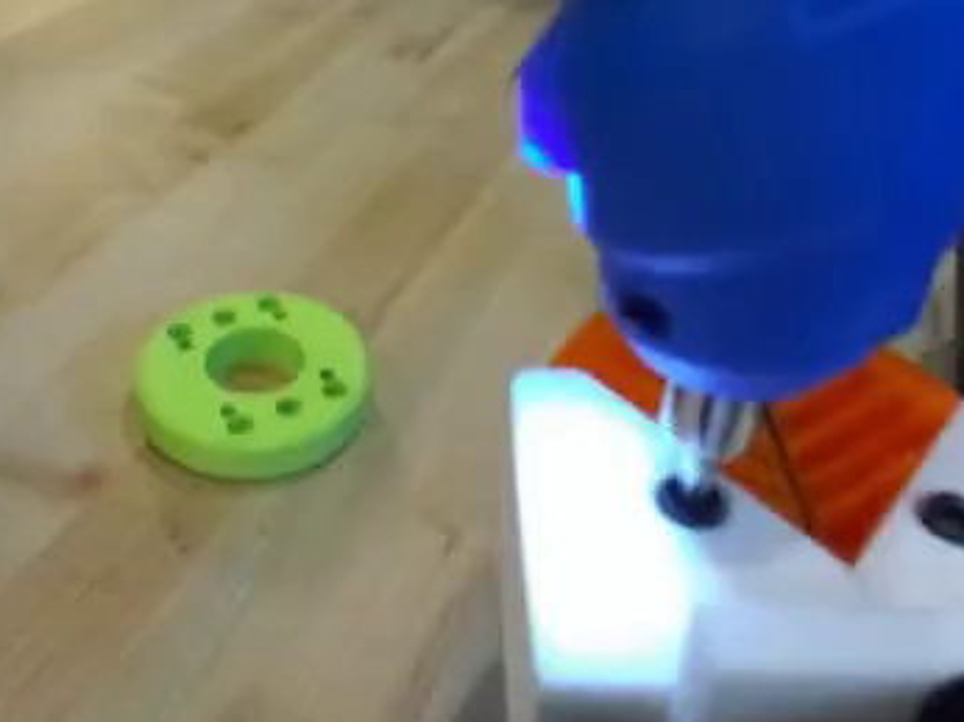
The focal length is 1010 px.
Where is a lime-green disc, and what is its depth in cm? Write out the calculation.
Location: (249, 369)
Endpoints: (137, 386), (369, 386)
Size in the image = 369 - 137 = 232 px
Real size ≈ 8.5 cm
Depth = focal length · real size / size in the image = 1010 · 8.5 / 232 = 37.0 cm
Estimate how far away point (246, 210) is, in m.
0.51
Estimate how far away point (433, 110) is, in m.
0.61
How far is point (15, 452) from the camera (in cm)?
36.7
